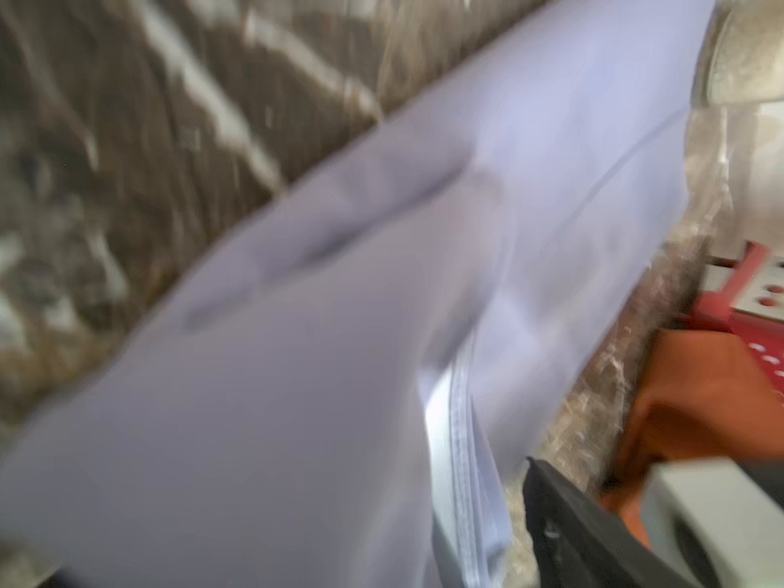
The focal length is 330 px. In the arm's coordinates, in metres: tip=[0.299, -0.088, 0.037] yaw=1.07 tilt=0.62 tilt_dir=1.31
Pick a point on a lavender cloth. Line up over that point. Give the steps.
Lavender cloth: pixel (564, 115)
Where the gripper would land: (317, 421)
Gap right in the picture ≈ 0.108 m
Gap up in the picture ≈ 0.099 m
Picture right, in the arm's axes = (cos(yaw), sin(yaw)) = (cos(1.07), sin(1.07)) = (0.480, 0.877)
Picture up, in the arm's axes = (-sin(yaw), cos(yaw)) = (-0.877, 0.480)
Move = gap right × picture right + gap up × picture up = 0.108 × (0.480, 0.877) + 0.099 × (-0.877, 0.480) = (-0.035, 0.142) m
Goal = tip + move = (0.299, -0.088) + (-0.035, 0.142) = (0.264, 0.054) m
Distance to move = √((-0.035)² + 0.142²) = 0.146 m
Already lined up (within 0.02 m)? 0.146 ≥ 0.02, so no
